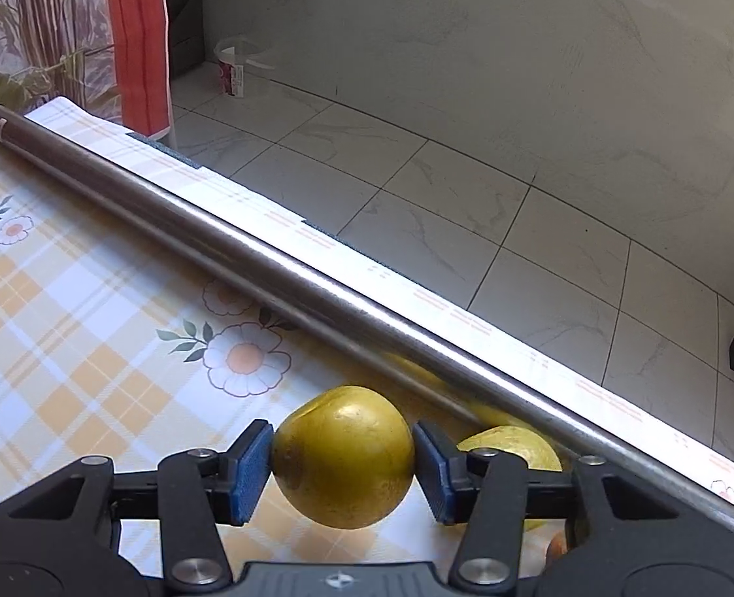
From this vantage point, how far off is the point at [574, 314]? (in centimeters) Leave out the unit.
93.5
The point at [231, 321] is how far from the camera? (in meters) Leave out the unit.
0.228
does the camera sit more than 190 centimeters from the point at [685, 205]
No.
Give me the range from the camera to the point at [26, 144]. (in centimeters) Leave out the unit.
27.5
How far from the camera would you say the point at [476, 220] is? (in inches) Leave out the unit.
42.1
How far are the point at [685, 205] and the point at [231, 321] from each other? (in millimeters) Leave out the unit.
1148
